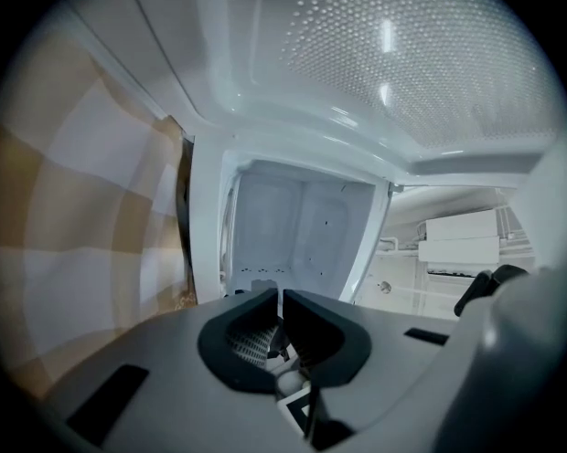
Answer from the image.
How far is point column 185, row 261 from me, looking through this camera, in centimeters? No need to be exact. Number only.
14
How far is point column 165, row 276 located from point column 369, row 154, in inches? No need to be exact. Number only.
8
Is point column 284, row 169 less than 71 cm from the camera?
Yes.
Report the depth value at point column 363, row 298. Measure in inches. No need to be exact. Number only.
116
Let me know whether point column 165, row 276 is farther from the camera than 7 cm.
Yes.
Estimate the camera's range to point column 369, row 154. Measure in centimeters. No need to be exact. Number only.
9
